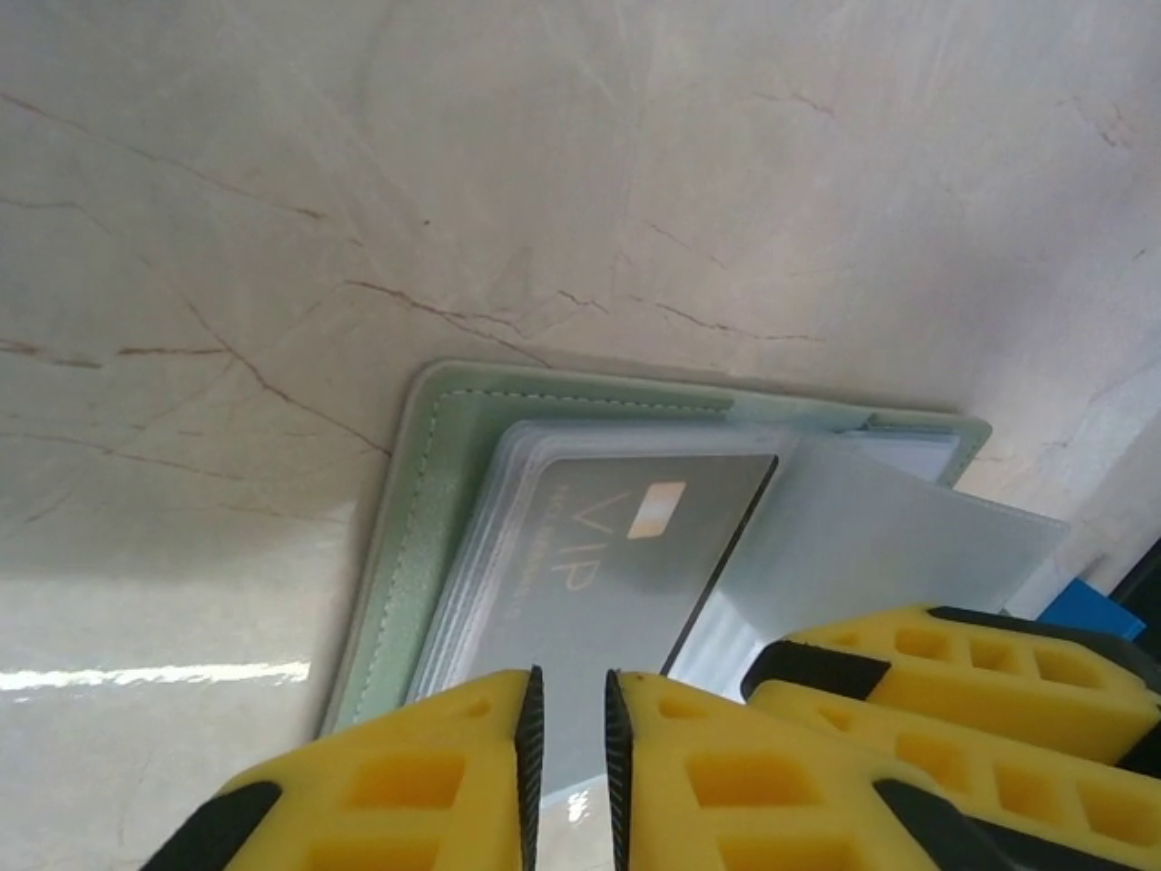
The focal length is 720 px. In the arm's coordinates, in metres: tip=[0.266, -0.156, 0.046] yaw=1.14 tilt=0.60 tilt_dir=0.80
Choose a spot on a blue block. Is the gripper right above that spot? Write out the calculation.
Blue block: at (1091, 608)
Spot straight below the gripper: (493, 593)
Offset right in the image ≈ 0.317 m
Offset up in the image ≈ -0.201 m
Image right, in the arm's axes = (cos(yaw), sin(yaw)) = (cos(1.14), sin(1.14)) = (0.418, 0.909)
Image up, in the arm's axes = (-sin(yaw), cos(yaw)) = (-0.909, 0.418)
Move = offset right × image right + offset up × image up = 0.317 × (0.418, 0.909) + (-0.201) × (-0.909, 0.418) = (0.315, 0.204) m
New position = tip + move = (0.266, -0.156) + (0.315, 0.204) = (0.581, 0.048) m
Distance to move = √(0.315² + 0.204²) = 0.375 m
Lined up (within 0.02 m)? 0.375 ≥ 0.02, so no
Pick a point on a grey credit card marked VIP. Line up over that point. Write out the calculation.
Grey credit card marked VIP: at (617, 563)
Spot straight below the gripper: (493, 593)
Offset right in the image ≈ 0.024 m
Offset up in the image ≈ -0.006 m (as if seen from straight overhead; perspective puts the point's pixel above the landing spot)
Image right, in the arm's axes = (cos(yaw), sin(yaw)) = (cos(1.14), sin(1.14)) = (0.418, 0.909)
Image up, in the arm's axes = (-sin(yaw), cos(yaw)) = (-0.909, 0.418)
Move = offset right × image right + offset up × image up = 0.024 × (0.418, 0.909) + (-0.006) × (-0.909, 0.418) = (0.015, 0.019) m
New position = tip + move = (0.266, -0.156) + (0.015, 0.019) = (0.281, -0.137) m
Distance to move = √(0.015² + 0.019²) = 0.024 m
Lined up already (within 0.02 m)? 0.024 ≥ 0.02, so no
